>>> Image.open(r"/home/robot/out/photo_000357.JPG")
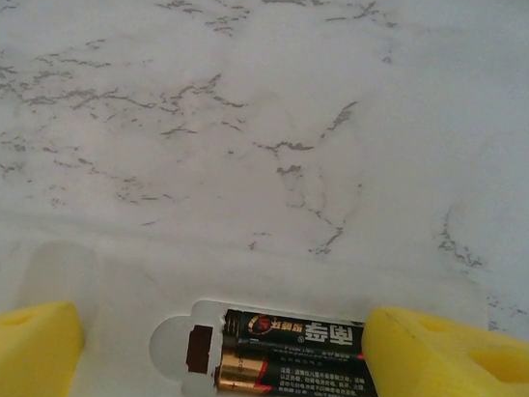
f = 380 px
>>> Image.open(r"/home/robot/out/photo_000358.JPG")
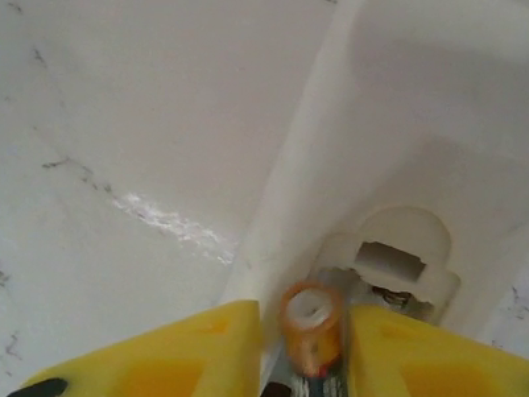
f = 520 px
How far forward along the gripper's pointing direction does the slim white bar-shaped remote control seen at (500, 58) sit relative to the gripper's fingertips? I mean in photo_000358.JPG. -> Roughly 0.6 cm ahead of the tips.
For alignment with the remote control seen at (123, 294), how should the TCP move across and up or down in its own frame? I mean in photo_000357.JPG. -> Shift 2.7 cm to the left and 0.5 cm up.
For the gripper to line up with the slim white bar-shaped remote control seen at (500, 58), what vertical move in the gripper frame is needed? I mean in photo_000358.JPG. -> Move 4.9 cm up.
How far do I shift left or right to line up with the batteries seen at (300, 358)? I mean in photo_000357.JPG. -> 1.8 cm to the right, more or less.
